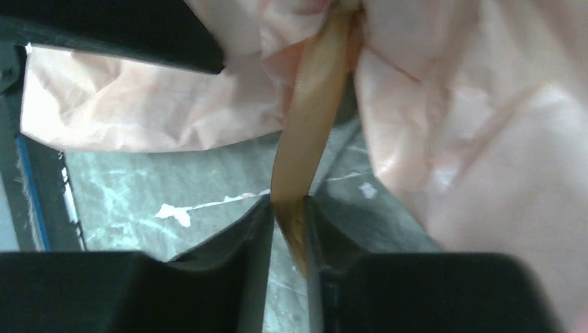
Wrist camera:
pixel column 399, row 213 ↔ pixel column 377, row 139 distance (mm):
44
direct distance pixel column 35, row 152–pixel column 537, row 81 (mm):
368
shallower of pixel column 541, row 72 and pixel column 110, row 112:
pixel column 541, row 72
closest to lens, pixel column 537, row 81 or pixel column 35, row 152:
pixel column 537, row 81
